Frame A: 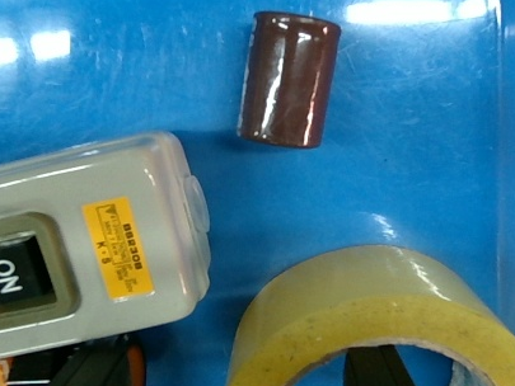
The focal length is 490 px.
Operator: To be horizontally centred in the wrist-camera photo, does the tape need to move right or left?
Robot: left
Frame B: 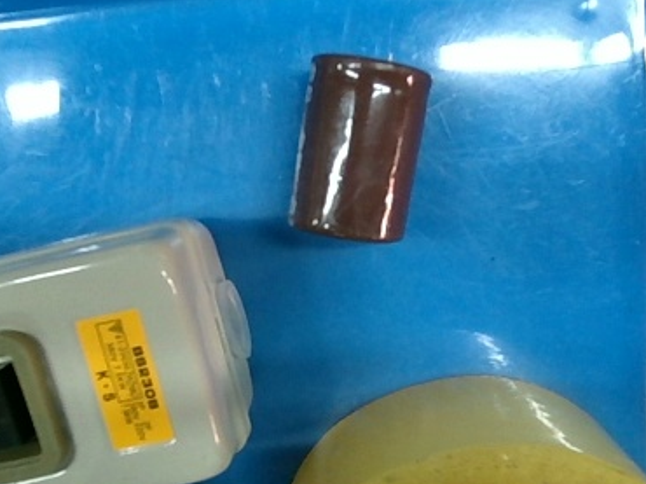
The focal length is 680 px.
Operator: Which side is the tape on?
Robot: right
